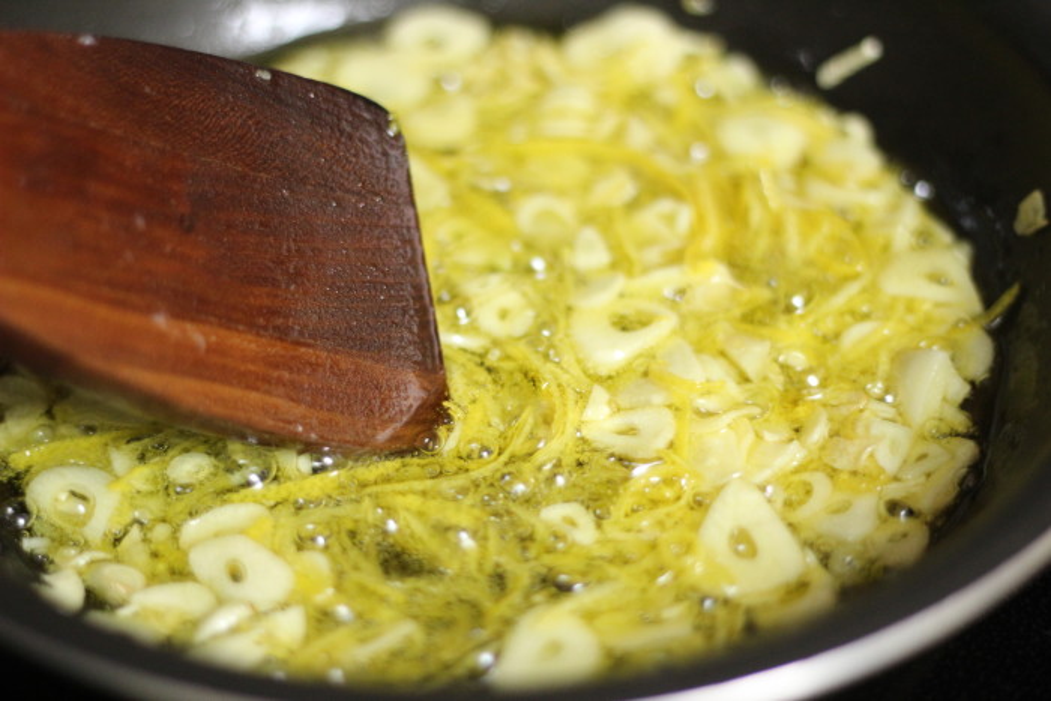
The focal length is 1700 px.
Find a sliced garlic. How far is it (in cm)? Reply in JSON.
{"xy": [749, 541], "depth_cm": 21.4}
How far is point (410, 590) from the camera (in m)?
0.21
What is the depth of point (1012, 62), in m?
0.25
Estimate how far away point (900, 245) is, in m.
0.26
